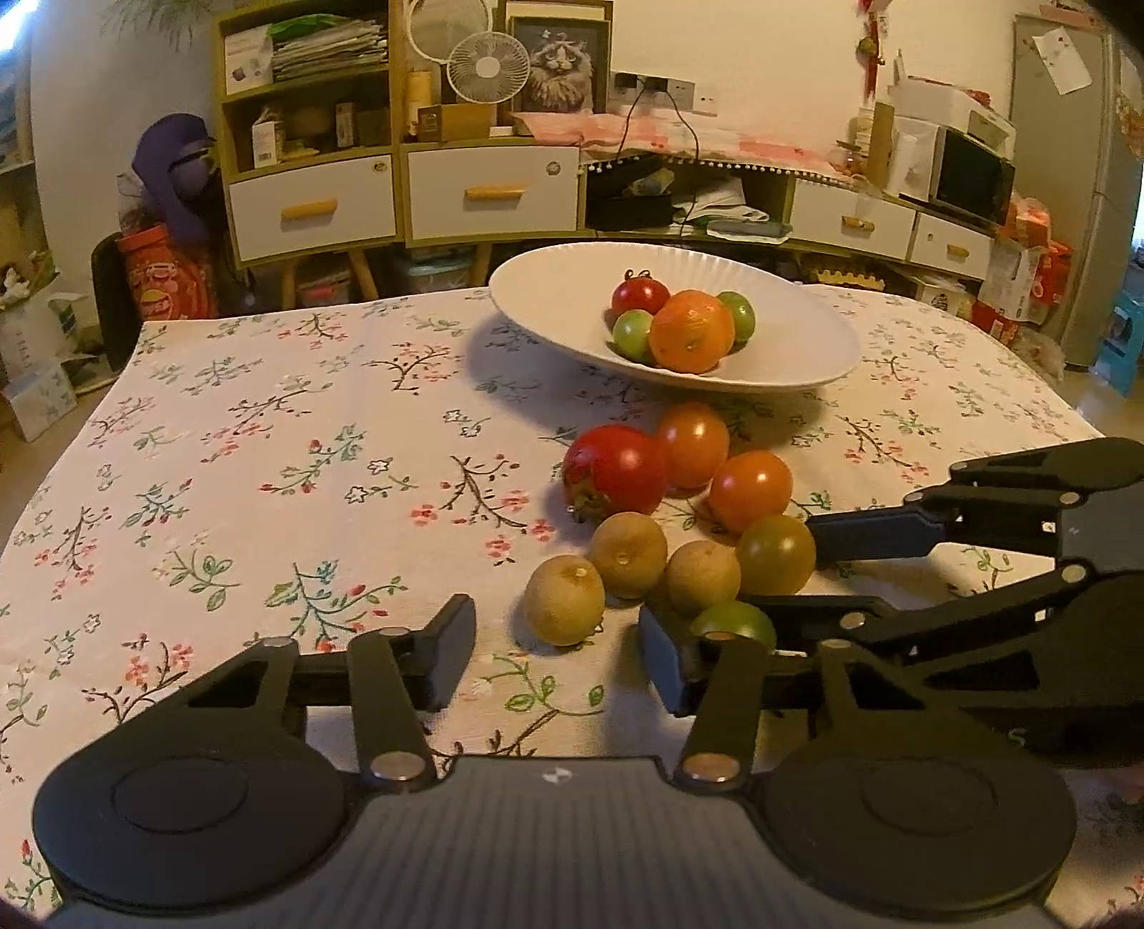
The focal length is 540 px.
Width-wise, the tan round fruit at [565, 588] comes in at 23 mm.
Out of the tan round fruit at [565, 588] and the floral cloth at [312, 475], the one further from the camera is the floral cloth.
